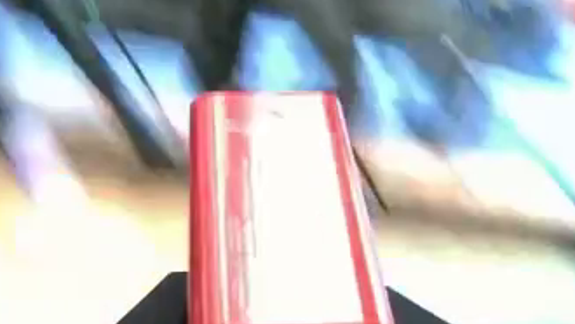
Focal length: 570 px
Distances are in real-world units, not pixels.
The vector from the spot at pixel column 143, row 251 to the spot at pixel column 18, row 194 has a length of 6.0 inches.
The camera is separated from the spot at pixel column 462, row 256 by 25.4 inches.
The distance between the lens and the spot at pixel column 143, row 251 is 20.8 inches.
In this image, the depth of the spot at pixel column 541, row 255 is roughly 27.0 inches.
